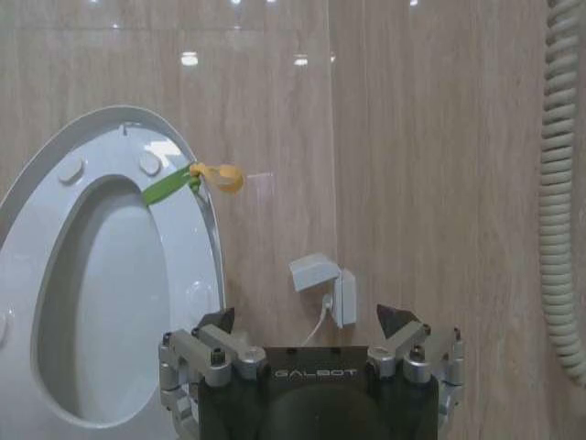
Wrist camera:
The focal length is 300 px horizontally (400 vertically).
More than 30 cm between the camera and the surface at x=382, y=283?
Yep.
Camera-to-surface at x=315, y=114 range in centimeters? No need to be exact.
Approx. 87 cm.
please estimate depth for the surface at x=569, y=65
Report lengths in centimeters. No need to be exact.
Approx. 23 cm.
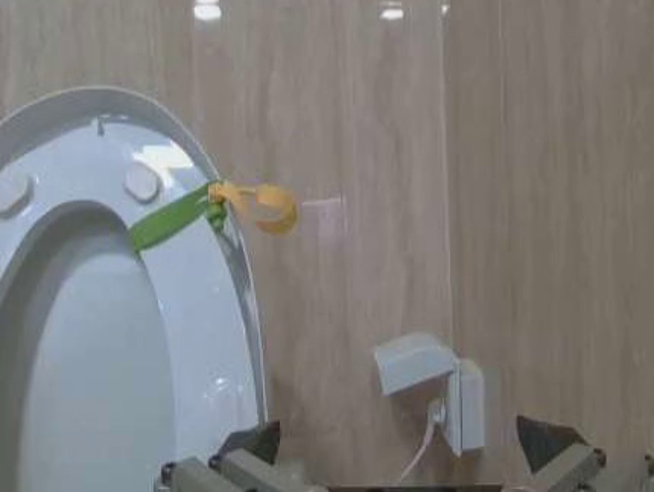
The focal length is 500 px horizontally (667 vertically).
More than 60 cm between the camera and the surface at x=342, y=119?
Yep.
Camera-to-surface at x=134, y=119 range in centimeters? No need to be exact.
Approx. 62 cm.
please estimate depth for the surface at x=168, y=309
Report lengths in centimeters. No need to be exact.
Approx. 53 cm.
